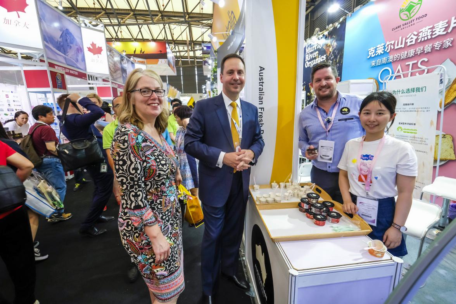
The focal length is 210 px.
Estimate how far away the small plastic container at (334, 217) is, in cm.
127.3
